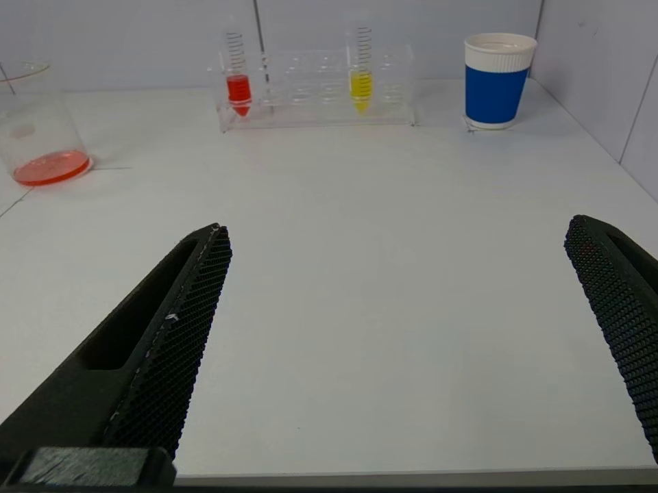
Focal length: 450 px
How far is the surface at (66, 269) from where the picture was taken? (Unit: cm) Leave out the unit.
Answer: 36.1
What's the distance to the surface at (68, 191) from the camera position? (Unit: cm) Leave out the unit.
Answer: 46.2
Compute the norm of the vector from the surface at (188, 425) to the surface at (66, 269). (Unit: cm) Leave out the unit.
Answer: 19.2
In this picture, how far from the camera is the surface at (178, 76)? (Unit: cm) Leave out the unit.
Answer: 70.1
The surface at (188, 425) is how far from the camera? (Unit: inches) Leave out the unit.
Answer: 9.5
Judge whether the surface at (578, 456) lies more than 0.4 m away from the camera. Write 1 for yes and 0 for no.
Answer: 0
